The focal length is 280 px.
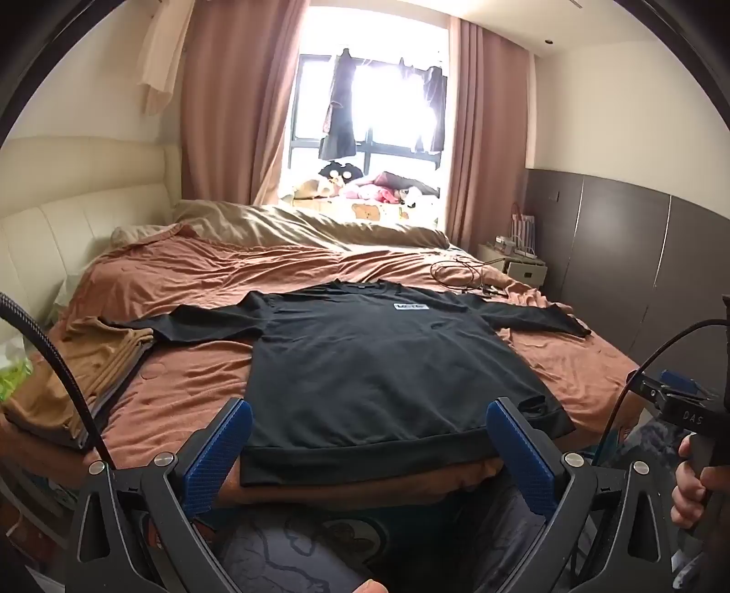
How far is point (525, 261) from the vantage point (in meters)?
1.734

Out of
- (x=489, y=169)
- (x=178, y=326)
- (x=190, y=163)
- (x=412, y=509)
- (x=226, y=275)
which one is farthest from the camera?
(x=489, y=169)

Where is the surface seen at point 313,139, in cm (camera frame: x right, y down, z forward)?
(-42.0, -140.7, 188.9)

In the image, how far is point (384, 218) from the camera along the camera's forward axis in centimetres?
193.3

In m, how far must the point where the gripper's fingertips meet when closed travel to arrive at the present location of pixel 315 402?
0.307

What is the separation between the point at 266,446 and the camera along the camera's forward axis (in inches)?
12.30

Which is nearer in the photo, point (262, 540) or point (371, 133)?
point (262, 540)

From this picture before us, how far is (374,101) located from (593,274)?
2.149 m

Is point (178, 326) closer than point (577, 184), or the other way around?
point (178, 326)

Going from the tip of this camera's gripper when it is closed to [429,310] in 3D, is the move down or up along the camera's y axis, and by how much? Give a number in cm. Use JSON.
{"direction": "up", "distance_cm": 5.1}

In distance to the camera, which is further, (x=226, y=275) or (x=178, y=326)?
(x=226, y=275)

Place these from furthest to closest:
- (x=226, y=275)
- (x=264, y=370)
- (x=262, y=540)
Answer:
(x=226, y=275) > (x=264, y=370) > (x=262, y=540)

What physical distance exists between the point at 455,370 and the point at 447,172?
1.784m

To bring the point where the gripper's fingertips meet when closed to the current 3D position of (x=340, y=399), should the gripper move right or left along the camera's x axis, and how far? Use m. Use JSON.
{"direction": "left", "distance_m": 0.041}

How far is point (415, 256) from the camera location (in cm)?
122.7

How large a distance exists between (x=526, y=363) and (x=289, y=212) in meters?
1.302

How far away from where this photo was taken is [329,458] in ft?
1.026

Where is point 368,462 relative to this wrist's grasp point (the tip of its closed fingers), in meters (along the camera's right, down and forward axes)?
(0.003, 0.146, 0.185)

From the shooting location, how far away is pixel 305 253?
3.686 ft

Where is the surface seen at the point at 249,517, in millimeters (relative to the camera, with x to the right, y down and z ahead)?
(-137, 235, 245)

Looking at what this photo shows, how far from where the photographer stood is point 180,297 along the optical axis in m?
0.722

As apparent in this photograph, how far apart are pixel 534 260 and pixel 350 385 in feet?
6.215

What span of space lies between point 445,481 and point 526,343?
48.0cm

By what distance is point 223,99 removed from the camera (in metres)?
1.236

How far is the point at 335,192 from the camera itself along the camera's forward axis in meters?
1.940

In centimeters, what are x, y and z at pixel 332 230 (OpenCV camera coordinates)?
(-17.7, -44.7, 140.5)

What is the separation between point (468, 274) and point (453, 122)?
1352 millimetres
